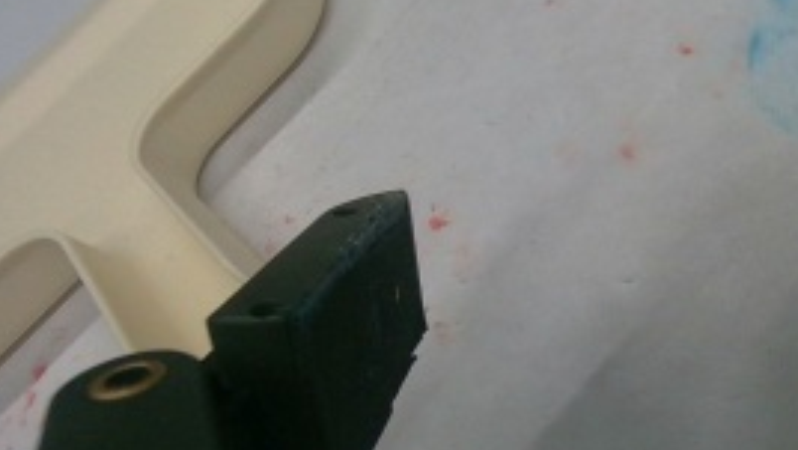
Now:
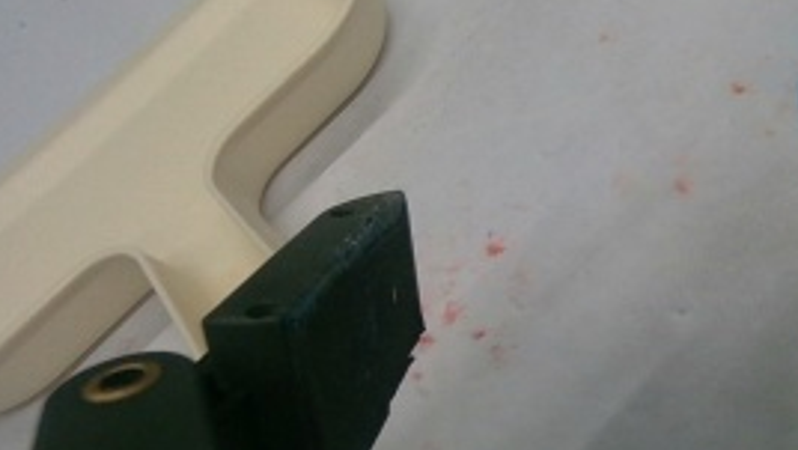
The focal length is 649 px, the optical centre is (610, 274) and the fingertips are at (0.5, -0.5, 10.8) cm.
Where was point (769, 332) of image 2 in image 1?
[716, 298]
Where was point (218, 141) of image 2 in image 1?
[145, 118]
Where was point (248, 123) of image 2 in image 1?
[177, 98]
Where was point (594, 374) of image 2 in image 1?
[540, 348]
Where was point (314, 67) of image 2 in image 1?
[245, 37]
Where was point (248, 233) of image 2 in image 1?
[178, 215]
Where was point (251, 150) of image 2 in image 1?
[182, 127]
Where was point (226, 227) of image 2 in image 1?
[157, 209]
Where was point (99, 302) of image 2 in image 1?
[25, 290]
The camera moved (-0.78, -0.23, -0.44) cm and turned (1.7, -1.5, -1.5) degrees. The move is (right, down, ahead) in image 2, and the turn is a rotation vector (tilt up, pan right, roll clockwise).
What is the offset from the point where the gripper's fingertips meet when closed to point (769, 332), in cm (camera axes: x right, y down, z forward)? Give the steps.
In image 1: (716, 298)
Lens distortion: small
Corrected for the turn = (716, 298) rotated by (-1.7, 1.5, 1.5) degrees = (733, 320)
Parallax in x = 733 - 769 = -36 px
Pixels from centre = 733 - 610 = 123 px
Depth = (focal length * move right - pixels from centre * move ahead) / parallax = (649 * (-0.78) - 123 * (-0.44)) / (-36) = (-506.22 - (-54.12)) / (-36) = -452.1 / (-36) = 12.6 cm
Right of the camera = (x - centre x) * depth / focal length = (769 - 610) * 12.6 / 649 = 3.1 cm
Down from the camera = (y - centre y) * depth / focal length = (332 - 274) * 12.6 / 649 = 1.1 cm
From the fingertips = (right, down, depth) - fingertips = (3.1, 1.1, 12.6) - (0.5, -0.5, 10.8) = (2.6, 1.6, 1.8) cm
Between the fingers? no
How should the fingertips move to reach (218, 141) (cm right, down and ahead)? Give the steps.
In image 1: (145, 118)
Lens distortion: small
Corrected for the turn = (145, 118) rotated by (-1.7, 1.5, 1.5) degrees = (177, 129)
Parallax in x = 177 - 218 = -41 px
Pixels from centre = 177 - 610 = -433 px
Depth = (focal length * move right - pixels from centre * move ahead) / parallax = (649 * (-0.78) - (-433) * (-0.44)) / (-41) = (-506.22 - 190.52) / (-41) = -696.74 / (-41) = 17.0 cm
Right of the camera = (x - centre x) * depth / focal length = (218 - 610) * 17.0 / 649 = -10.3 cm
Down from the camera = (y - centre y) * depth / focal length = (141 - 274) * 17.0 / 649 = -3.5 cm
From the fingertips = (right, down, depth) - fingertips = (-10.3, -3.5, 17.0) - (0.5, -0.5, 10.8) = (-10.8, -3.0, 6.2) cm
Between the fingers? no
